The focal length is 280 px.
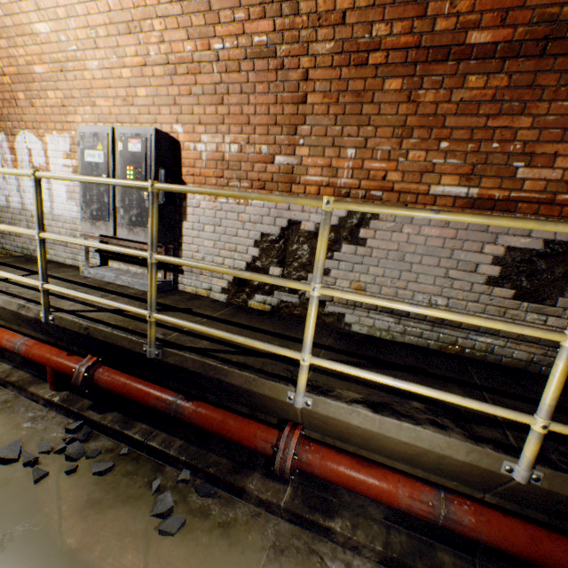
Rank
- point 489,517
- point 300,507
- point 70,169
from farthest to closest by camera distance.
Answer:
point 70,169, point 300,507, point 489,517

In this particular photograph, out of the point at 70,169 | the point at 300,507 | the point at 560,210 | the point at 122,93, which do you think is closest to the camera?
the point at 300,507

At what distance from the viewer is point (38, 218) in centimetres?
245

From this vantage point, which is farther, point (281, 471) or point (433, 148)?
point (433, 148)

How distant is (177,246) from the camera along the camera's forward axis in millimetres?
3730

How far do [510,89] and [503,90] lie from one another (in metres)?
0.05

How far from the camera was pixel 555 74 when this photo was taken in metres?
2.11

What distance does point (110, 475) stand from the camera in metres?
2.21

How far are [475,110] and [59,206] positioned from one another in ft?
17.7

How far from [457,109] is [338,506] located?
3266mm

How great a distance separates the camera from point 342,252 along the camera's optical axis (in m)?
2.97

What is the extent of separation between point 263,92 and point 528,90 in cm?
225

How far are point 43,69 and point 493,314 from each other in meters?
6.00

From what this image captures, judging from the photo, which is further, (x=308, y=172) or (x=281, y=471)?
(x=308, y=172)

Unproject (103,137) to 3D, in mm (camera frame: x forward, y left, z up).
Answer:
(3436, 2185, 1777)

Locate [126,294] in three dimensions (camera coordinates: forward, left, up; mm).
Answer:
(3424, 1899, -123)

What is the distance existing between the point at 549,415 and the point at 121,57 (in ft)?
15.9

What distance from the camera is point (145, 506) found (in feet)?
6.63

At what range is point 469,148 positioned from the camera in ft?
8.01

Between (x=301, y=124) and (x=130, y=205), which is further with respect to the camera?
(x=130, y=205)

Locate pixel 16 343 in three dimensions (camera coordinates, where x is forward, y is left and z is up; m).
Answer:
(2.98, 2.81, -0.62)

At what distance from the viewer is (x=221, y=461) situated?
2299 mm

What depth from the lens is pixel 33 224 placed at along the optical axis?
4633mm
